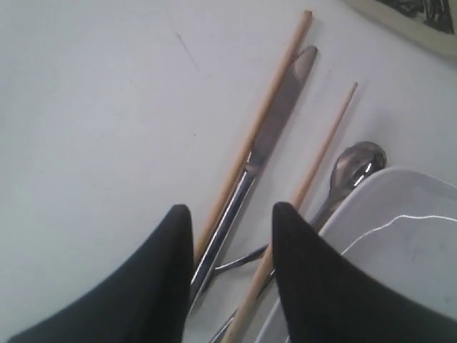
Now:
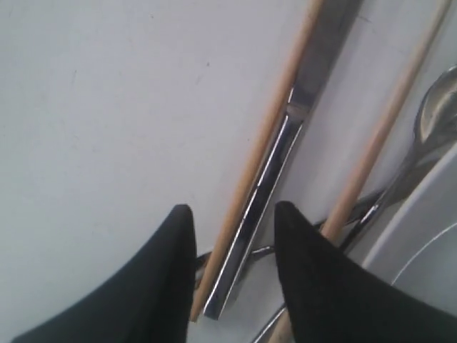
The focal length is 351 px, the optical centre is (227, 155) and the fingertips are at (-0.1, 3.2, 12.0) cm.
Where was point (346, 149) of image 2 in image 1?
[284, 196]
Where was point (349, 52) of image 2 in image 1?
[288, 132]
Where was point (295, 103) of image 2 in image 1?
[252, 162]
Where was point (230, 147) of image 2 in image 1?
[204, 191]
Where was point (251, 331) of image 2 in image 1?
[210, 332]
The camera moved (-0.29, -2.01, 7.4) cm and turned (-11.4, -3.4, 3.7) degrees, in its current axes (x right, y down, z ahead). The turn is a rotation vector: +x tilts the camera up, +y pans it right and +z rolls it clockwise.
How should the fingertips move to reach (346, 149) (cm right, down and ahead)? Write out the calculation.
In image 1: (284, 196)
Lens distortion: small
With the camera's turn undone = (284, 196) rotated by (11.4, 3.4, -3.7) degrees = (306, 122)
Shift in x = 306 − 346 = -40 px
Pixels from centre = 306 − 227 = 79 px
Depth = (focal length × move right − pixels from centre × move ahead) ÷ shift = (351 × (-0.29) − 79 × 7.4) ÷ (-40) = (-101.79 − 584.6) ÷ (-40) = -686.39 ÷ (-40) = 17.2 cm
Right of the camera = (x − centre x) × depth ÷ focal length = (346 − 227) × 17.2 ÷ 351 = 5.8 cm
Down from the camera = (y − centre y) × depth ÷ focal length = (149 − 155) × 17.2 ÷ 351 = -0.3 cm
Offset = (right, down, depth) − fingertips = (5.8, -0.3, 17.2) − (-0.1, 3.2, 12.0) = (5.9, -3.5, 5.2) cm
Is that point where the fingertips would close? no
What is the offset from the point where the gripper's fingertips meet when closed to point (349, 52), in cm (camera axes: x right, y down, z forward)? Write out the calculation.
In image 1: (288, 132)
Lens distortion: small
With the camera's turn undone = (288, 132) rotated by (11.4, 3.4, -3.7) degrees = (308, 54)
Shift in x = 308 − 349 = -41 px
Pixels from centre = 308 − 227 = 81 px
Depth = (focal length × move right − pixels from centre × move ahead) ÷ shift = (351 × (-0.29) − 81 × 7.4) ÷ (-41) = (-101.79 − 599.4) ÷ (-41) = -701.19 ÷ (-41) = 17.1 cm
Right of the camera = (x − centre x) × depth ÷ focal length = (349 − 227) × 17.1 ÷ 351 = 5.9 cm
Down from the camera = (y − centre y) × depth ÷ focal length = (52 − 155) × 17.1 ÷ 351 = -5.0 cm
Offset = (right, down, depth) − fingertips = (5.9, -5.0, 17.1) − (-0.1, 3.2, 12.0) = (6.0, -8.2, 5.1) cm
Is that point where the fingertips would close? no
